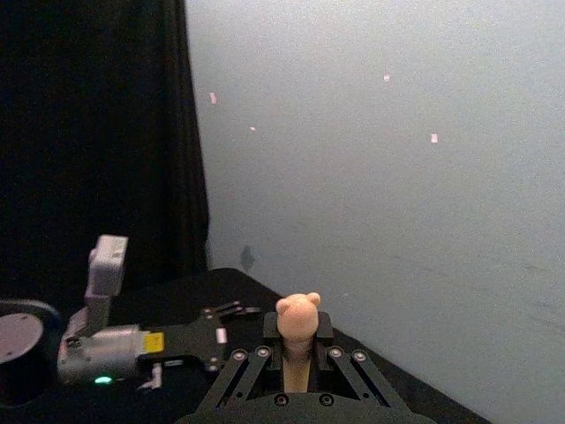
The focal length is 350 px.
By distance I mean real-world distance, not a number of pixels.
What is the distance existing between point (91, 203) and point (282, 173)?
0.525 m

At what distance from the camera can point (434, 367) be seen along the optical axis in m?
0.511

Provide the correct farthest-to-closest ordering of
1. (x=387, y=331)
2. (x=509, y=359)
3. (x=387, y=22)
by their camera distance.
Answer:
1. (x=387, y=331)
2. (x=387, y=22)
3. (x=509, y=359)

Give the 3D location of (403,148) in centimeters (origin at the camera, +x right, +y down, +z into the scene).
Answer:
(17.5, -9.0, 49.6)

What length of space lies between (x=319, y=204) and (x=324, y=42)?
0.279 m

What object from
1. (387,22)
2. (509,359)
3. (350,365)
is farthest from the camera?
(387,22)

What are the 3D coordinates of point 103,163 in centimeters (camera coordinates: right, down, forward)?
(-45.6, -12.5, 89.3)

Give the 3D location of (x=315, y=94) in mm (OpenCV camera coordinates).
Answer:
(62, -207, 613)

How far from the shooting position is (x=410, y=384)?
511 millimetres

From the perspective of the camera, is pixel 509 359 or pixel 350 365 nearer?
pixel 350 365

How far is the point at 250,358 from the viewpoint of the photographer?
0.429 feet

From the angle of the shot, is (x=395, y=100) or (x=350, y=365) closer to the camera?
(x=350, y=365)

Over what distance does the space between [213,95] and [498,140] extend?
0.691 m

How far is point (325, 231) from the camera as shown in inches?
25.72

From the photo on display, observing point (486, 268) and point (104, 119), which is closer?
point (486, 268)

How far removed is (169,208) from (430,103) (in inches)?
30.43

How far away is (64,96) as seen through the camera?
2.690 ft

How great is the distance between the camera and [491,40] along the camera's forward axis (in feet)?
1.262

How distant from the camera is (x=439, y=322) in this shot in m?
0.494

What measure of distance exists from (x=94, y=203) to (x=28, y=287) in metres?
0.254

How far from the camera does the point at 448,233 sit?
1.519ft

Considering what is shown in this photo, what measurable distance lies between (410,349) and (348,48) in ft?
1.578

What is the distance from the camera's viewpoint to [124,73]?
88.5 centimetres
